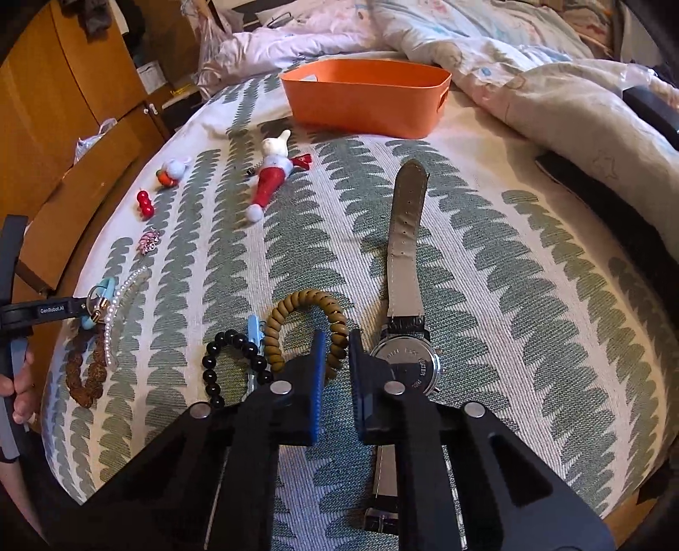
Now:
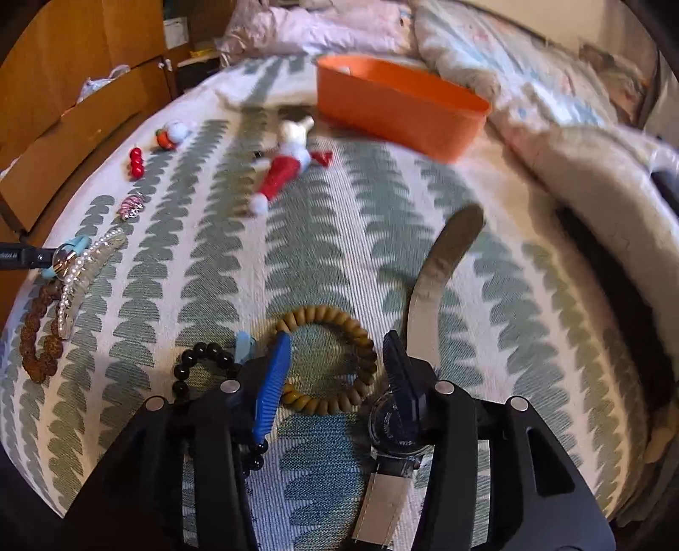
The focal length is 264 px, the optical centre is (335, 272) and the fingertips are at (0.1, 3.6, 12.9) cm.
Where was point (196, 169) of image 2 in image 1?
[199, 197]
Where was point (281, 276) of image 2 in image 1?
[280, 265]
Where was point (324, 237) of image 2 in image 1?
[311, 226]
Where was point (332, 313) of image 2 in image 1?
[311, 295]
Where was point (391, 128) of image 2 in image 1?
[362, 120]
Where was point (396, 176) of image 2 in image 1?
[370, 160]
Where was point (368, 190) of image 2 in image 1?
[345, 179]
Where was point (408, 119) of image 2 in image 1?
[376, 107]
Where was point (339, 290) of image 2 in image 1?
[329, 265]
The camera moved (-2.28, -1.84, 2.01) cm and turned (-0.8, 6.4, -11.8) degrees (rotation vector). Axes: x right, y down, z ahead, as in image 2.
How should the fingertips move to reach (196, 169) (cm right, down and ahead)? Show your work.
Match in image 1: (199, 197)
Lens distortion: too large to triangulate
Depth ≈ 24.2 cm
Right of the camera ≈ -15.1 cm
Down from the camera ≈ -11.1 cm
From the fingertips = (right, down, depth) - fingertips = (-15.1, -11.1, 24.2) - (0.1, 3.6, 12.9) = (-15.2, -14.7, 11.3) cm
If I closed now, would that point be between the fingertips? no
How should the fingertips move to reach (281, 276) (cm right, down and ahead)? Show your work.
Match in image 1: (280, 265)
Lens distortion: small
With the camera's turn undone = (280, 265) rotated by (0.8, -6.4, 11.8) degrees = (252, 247)
Shift in x = 252 - 281 = -29 px
Pixels from centre = 252 - 335 = -83 px
Depth = (focal length × move right - pixels from centre × move ahead) / shift = (264 × (-2.28) - (-83) × 2.01) / (-29) = (-601.92 - (-166.83)) / (-29) = -435.09 / (-29) = 15.0 cm
Right of the camera = (x - centre x) × depth / focal length = (281 - 335) × 15.0 / 264 = -3.1 cm
Down from the camera = (y - centre y) × depth / focal length = (276 - 272) × 15.0 / 264 = 0.2 cm
From the fingertips = (right, down, depth) - fingertips = (-3.1, 0.2, 15.0) - (0.1, 3.6, 12.9) = (-3.2, -3.4, 2.1) cm
If I closed now, would that point be between the fingertips? no
